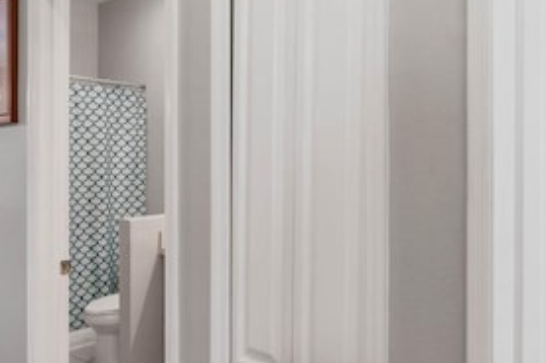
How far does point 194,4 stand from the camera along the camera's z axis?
1.62 meters

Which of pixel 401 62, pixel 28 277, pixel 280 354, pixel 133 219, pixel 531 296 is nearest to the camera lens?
pixel 531 296

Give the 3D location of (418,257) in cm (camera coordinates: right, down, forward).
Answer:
(30, 16, 115)

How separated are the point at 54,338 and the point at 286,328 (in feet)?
4.33

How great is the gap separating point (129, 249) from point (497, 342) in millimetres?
2681

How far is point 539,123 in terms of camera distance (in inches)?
38.4

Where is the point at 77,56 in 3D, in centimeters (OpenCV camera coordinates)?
(-158, -102, 482)

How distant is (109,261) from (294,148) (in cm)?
316

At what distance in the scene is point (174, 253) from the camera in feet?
5.48

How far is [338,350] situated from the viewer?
1.29 metres

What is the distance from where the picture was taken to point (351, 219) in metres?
1.26

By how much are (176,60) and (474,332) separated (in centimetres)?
110

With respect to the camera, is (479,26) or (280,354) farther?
(280,354)

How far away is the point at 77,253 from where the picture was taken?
400 centimetres

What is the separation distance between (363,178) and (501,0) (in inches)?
17.7

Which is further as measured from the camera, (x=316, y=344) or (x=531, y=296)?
(x=316, y=344)

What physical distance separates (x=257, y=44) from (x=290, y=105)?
204 millimetres

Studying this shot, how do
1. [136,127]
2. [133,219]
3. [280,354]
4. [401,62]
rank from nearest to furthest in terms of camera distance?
[401,62] → [280,354] → [133,219] → [136,127]

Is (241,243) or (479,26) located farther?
(241,243)

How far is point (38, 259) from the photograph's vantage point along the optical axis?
2296 mm

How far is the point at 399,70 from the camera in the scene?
1.17 meters

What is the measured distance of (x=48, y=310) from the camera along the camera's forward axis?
2317mm

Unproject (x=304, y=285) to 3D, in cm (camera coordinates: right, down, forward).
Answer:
(8, 25, 135)
